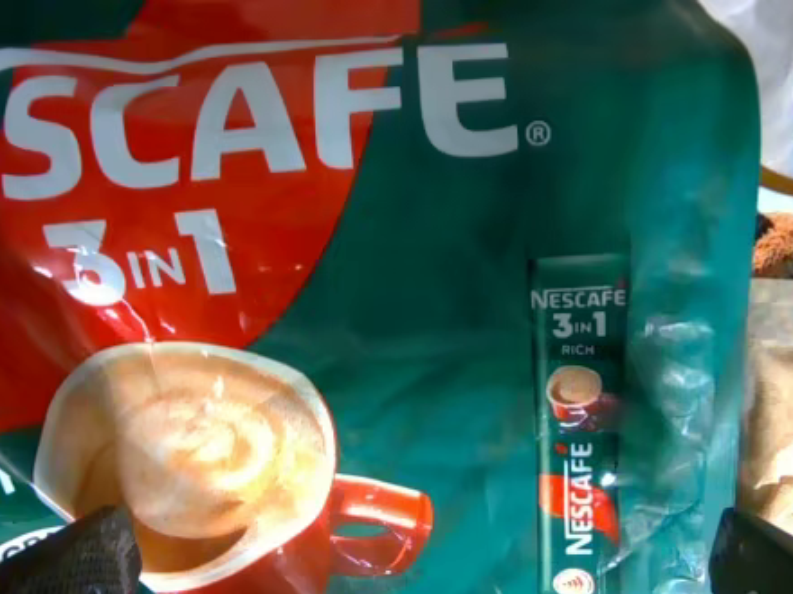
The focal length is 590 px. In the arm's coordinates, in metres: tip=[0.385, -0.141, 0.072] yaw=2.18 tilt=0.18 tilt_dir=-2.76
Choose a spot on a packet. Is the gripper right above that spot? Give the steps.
Packet: pixel (211, 213)
Going straight down, the gripper lands at: (421, 481)
Error right in the image ≈ -0.034 m
Error up in the image ≈ 0.051 m
Image right, in the arm's axes = (cos(yaw), sin(yaw)) = (cos(2.18), sin(2.18)) = (-0.572, 0.820)
Image up, in the arm's axes = (-sin(yaw), cos(yaw)) = (-0.820, -0.572)
Move = error right · image right + error up · image up = -0.034 · (-0.572, 0.820) + 0.051 · (-0.820, -0.572) = (-0.022, -0.057) m
Goal = tip + move = (0.385, -0.141) + (-0.022, -0.057) = (0.363, -0.198) m
Distance to move = √((-0.022)² + (-0.057)²) = 0.061 m
Lined up (within 0.02 m)? 0.061 ≥ 0.02, so no
